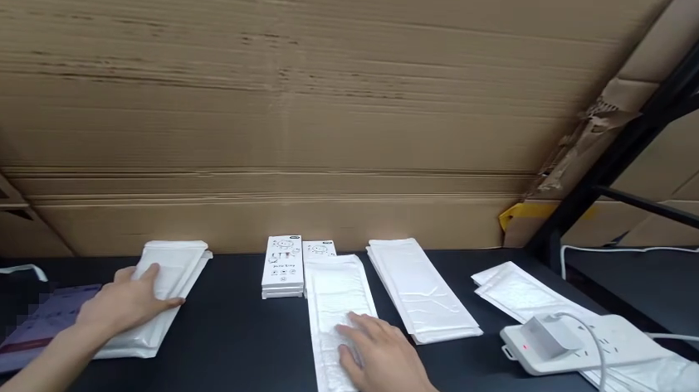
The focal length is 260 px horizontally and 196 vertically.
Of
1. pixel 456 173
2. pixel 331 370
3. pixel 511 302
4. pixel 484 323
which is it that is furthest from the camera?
pixel 456 173

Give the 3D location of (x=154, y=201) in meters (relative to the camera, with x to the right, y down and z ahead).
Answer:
(-0.352, 0.015, 0.447)

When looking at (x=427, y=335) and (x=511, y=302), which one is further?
(x=511, y=302)

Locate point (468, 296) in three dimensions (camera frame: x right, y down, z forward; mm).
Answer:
(206, 231, 424)

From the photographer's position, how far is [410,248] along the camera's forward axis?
0.53 m

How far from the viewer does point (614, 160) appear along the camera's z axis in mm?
508

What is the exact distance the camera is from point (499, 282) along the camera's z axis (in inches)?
17.92

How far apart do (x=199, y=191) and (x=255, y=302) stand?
27.2cm

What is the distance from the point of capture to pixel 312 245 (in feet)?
1.67

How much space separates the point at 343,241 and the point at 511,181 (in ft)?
1.29

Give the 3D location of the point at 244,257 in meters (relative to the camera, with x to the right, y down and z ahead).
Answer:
(-0.213, 0.165, 0.492)

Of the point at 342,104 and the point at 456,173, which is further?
the point at 456,173

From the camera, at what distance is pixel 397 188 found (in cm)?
51.7

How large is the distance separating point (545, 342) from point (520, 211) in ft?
1.14

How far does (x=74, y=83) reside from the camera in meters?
0.33

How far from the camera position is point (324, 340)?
12.89 inches

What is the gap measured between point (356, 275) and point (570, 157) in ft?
1.54

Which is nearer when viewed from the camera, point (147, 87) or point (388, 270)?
point (147, 87)

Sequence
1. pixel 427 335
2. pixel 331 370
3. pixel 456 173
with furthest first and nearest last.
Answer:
pixel 456 173 > pixel 427 335 > pixel 331 370

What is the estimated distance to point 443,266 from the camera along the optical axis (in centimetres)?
52.4

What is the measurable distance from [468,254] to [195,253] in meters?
0.59

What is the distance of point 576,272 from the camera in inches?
22.84

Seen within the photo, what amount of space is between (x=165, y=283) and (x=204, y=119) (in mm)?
334
